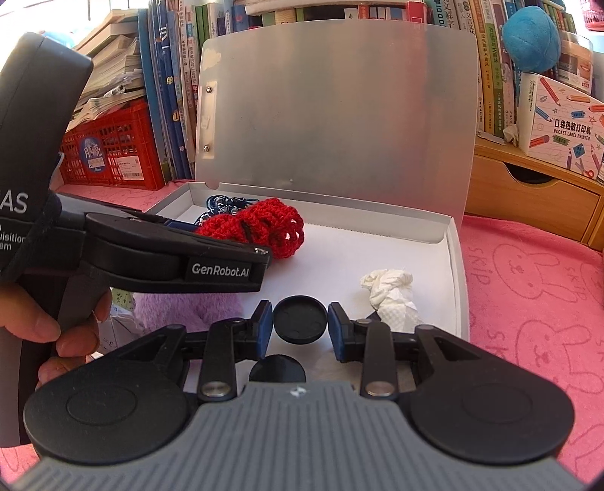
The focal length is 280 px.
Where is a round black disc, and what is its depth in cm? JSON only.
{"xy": [300, 319], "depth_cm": 14.7}
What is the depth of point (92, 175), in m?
0.450
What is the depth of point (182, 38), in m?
0.274
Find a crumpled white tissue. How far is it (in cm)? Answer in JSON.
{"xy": [392, 291], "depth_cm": 16.6}
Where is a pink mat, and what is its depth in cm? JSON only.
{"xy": [536, 294], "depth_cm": 19.0}
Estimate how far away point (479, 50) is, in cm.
22.7
